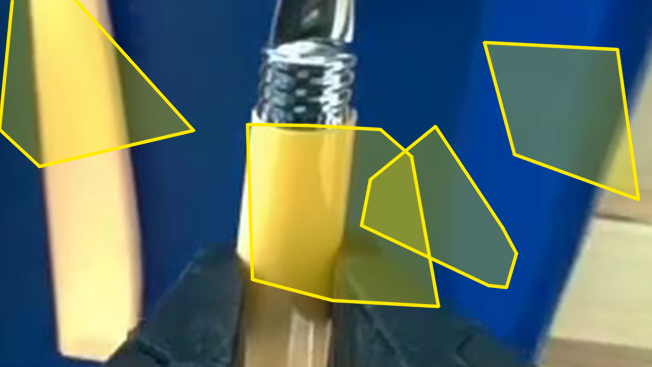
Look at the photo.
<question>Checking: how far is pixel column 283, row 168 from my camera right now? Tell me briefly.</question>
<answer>Estimated at 95 mm.</answer>
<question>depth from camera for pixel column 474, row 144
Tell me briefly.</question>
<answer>The camera is 151 mm from pixel column 474, row 144.</answer>
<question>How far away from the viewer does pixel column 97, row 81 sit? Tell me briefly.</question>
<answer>Somewhere near 144 mm.</answer>
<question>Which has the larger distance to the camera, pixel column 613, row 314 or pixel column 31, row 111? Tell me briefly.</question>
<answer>Pixel column 613, row 314 is the farther one.</answer>
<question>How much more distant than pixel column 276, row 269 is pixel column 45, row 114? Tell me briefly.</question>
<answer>by 48 mm</answer>
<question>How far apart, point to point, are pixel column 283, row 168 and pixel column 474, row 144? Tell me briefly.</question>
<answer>65 mm or so.</answer>
